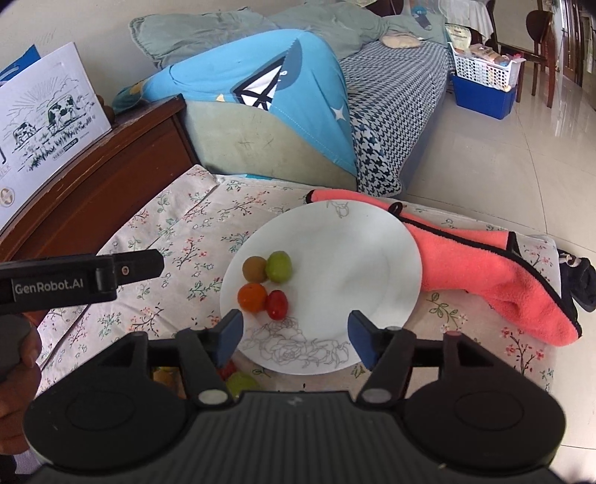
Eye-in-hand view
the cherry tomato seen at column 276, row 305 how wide about 0.9 in
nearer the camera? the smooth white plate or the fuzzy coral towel the fuzzy coral towel
